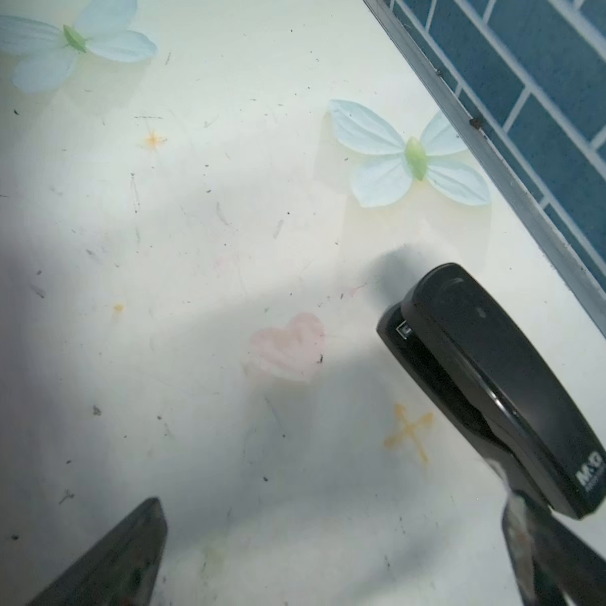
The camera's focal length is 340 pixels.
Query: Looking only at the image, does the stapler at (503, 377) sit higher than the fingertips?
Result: yes
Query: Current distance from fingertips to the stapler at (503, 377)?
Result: approx. 3.2 in
